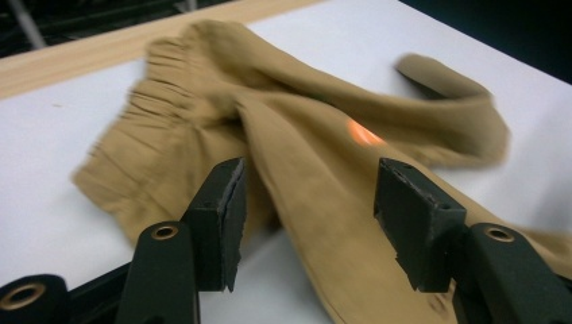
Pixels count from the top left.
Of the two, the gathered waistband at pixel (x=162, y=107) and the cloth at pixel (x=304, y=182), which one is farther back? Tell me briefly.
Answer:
It's the gathered waistband.
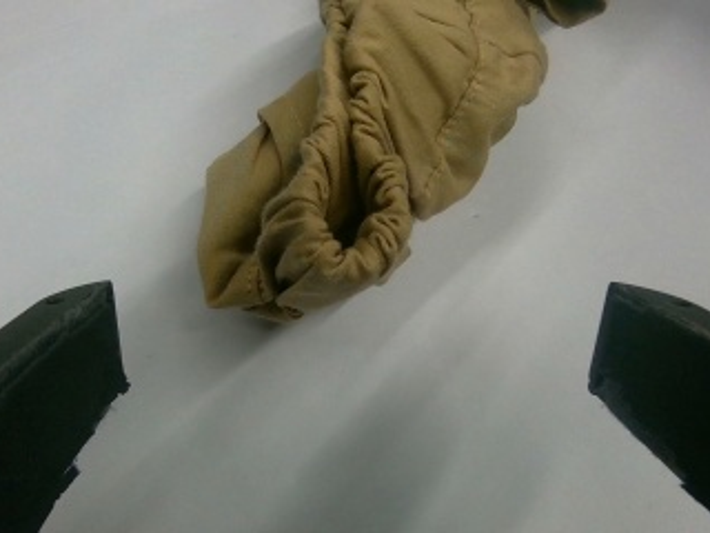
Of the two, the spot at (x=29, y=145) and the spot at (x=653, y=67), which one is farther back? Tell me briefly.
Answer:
It's the spot at (x=653, y=67).
